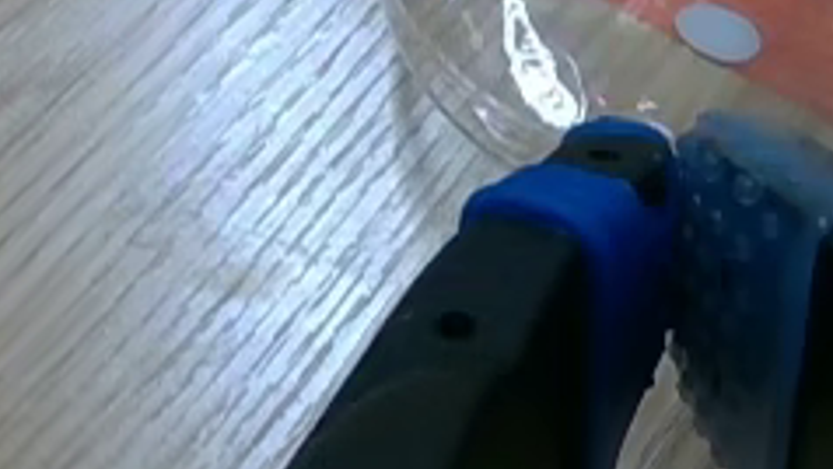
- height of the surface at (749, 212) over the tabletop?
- 0.059m
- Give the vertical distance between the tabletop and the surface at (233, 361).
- 0.000m
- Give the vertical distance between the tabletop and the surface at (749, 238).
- 0.058m
